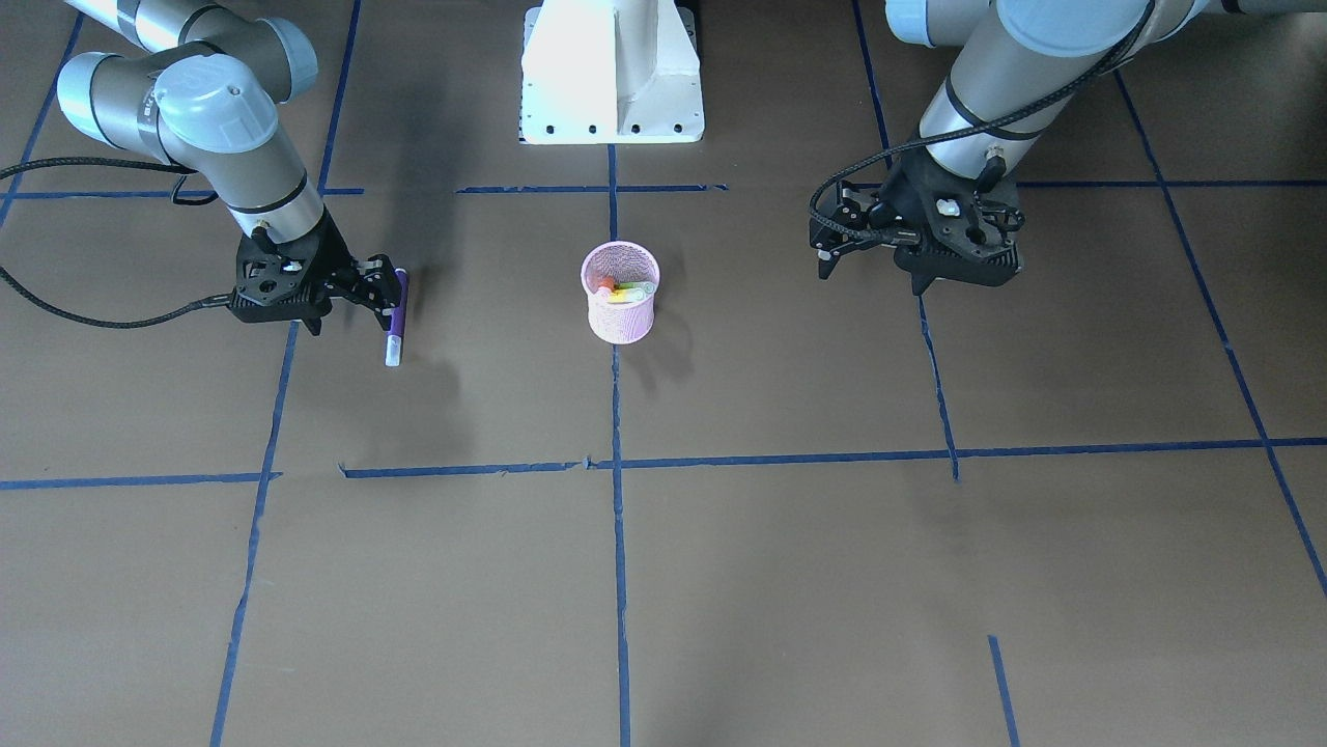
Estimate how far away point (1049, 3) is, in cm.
39.8
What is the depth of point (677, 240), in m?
0.965
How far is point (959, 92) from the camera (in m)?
0.470
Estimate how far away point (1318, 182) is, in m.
1.066
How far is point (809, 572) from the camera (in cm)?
79.2
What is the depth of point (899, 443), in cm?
86.2
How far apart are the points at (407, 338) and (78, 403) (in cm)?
38.0
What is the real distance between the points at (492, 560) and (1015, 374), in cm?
67.7
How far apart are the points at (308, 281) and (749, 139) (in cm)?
64.9
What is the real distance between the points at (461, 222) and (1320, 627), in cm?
112.0
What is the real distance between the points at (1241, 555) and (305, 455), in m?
1.079
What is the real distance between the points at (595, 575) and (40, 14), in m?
1.181
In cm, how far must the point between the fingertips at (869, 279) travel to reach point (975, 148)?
20.1
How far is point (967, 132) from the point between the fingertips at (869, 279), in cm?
20.9
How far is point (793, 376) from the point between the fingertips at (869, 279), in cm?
23.7
